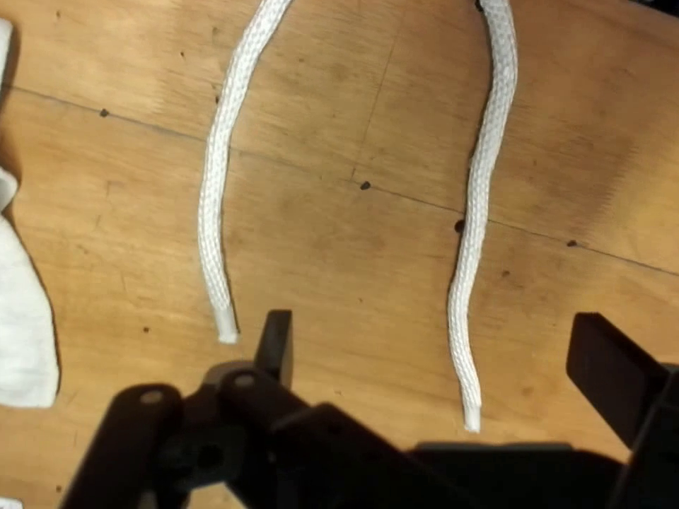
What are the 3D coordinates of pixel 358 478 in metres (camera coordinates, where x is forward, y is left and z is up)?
(0.080, -0.003, -0.035)

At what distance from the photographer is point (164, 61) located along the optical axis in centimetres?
29.0

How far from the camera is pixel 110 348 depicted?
0.362 metres

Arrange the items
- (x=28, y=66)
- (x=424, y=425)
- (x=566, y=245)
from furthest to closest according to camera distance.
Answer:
(x=424, y=425) → (x=566, y=245) → (x=28, y=66)

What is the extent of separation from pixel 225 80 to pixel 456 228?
0.172 m

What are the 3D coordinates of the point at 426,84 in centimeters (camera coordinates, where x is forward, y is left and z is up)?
(30.5, -5.1, 10.0)

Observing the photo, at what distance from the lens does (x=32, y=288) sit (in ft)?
1.107

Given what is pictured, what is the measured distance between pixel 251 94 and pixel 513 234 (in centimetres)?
19.1

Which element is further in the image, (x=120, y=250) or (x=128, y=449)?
(x=120, y=250)

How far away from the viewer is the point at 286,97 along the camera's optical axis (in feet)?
0.992

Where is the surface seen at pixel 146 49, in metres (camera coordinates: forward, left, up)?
(0.287, 0.107, 0.114)

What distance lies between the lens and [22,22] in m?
0.278

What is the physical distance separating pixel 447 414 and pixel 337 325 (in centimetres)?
11.9

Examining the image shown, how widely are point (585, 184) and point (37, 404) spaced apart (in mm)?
404

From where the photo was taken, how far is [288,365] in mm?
140

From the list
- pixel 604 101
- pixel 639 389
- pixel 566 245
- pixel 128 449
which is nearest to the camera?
pixel 128 449

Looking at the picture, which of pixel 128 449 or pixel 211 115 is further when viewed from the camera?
pixel 211 115

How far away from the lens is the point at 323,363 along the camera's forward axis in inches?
14.86

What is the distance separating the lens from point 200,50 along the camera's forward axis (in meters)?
0.289

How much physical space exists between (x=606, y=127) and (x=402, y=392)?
0.228m

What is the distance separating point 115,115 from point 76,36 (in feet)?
0.146

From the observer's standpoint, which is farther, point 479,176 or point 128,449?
point 479,176

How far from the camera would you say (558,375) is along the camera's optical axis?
1.298 ft
